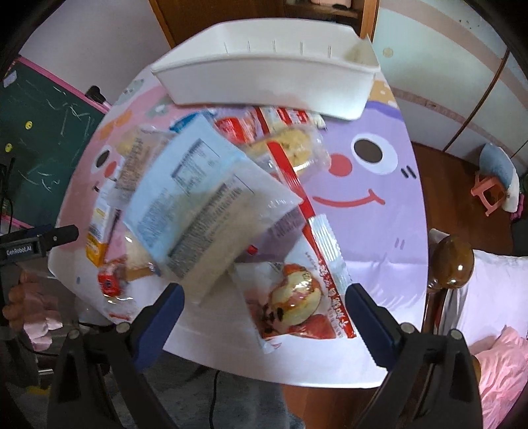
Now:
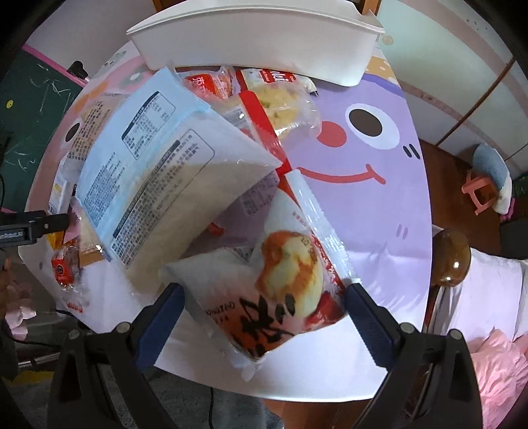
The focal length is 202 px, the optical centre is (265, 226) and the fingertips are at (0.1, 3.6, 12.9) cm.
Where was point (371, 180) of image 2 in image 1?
[372, 202]
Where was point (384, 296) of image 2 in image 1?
[385, 297]
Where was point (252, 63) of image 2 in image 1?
[270, 102]
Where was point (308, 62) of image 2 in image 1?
[318, 102]
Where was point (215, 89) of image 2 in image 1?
[243, 132]
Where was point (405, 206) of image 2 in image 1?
[402, 222]
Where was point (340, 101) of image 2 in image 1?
[346, 133]
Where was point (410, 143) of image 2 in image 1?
[407, 164]
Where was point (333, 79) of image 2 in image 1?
[339, 115]
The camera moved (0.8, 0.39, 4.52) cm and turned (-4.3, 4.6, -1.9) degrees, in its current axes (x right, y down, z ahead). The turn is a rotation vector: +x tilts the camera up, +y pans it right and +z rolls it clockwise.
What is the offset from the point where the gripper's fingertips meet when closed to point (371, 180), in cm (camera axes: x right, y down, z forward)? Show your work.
Same point in image 1: (372, 202)
Lens distortion: too large to triangulate
Depth ≈ 16.1 cm
Right of the camera ≈ 9.6 cm
Down from the camera ≈ -4.2 cm
Offset = (right, down, depth) - fingertips = (9.6, -4.2, 16.1) - (0.1, 3.6, 12.9) = (9.5, -7.8, 3.2) cm
Is that point where the fingertips would close? no
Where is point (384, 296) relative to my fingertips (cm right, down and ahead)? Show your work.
Same point in image 1: (385, 297)
Lens distortion: too large to triangulate
Depth ≈ 13.8 cm
Right of the camera ≈ 9.8 cm
Down from the camera ≈ 5.7 cm
Offset = (right, down, depth) - fingertips = (9.8, 5.7, 13.8) - (0.1, 3.6, 12.9) = (9.7, 2.1, 0.9) cm
Is that point where the fingertips would close? no
